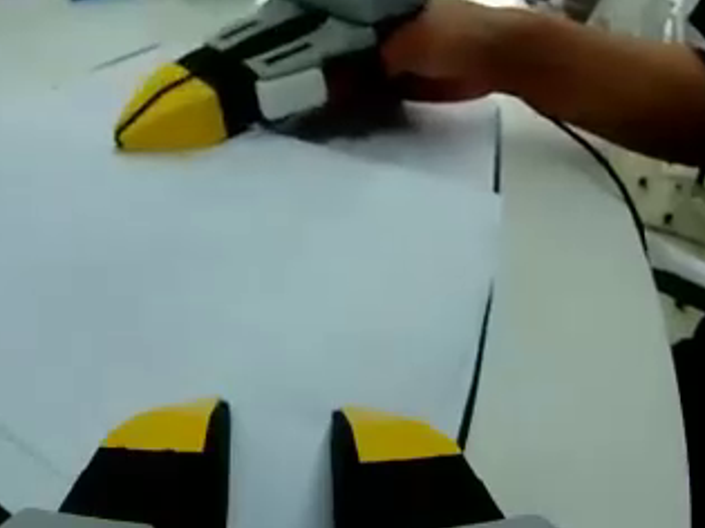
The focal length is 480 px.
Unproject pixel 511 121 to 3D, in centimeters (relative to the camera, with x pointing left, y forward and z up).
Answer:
(-12.7, 34.4, 10.6)

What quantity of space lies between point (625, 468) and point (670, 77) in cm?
26.6

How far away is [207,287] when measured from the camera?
6.37 inches

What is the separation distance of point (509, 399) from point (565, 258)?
0.09m

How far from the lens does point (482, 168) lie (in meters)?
0.27

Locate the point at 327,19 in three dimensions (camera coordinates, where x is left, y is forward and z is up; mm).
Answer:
(10, 225, 127)

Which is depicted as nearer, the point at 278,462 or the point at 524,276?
the point at 278,462

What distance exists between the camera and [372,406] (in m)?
0.14

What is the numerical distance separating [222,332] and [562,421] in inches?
4.56

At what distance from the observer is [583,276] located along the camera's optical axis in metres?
0.20

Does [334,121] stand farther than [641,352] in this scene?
Yes

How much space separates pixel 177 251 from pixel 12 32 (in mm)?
521

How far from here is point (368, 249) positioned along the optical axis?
191mm

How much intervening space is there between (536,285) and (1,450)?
20.1 cm

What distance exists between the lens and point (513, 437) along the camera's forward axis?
0.440 ft

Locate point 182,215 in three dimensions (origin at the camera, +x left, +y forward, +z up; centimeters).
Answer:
(7.2, 19.2, 2.0)

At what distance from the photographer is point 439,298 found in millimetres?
175

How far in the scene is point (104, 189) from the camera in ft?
0.65

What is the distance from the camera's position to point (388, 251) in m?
0.19

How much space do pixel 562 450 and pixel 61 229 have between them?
0.20 m

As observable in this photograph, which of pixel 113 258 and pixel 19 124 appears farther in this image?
pixel 19 124

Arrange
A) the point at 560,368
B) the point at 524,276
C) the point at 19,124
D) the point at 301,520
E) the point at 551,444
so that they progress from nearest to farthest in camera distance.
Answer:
the point at 301,520
the point at 551,444
the point at 560,368
the point at 524,276
the point at 19,124

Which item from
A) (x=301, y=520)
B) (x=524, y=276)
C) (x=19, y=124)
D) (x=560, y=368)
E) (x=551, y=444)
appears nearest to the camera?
(x=301, y=520)
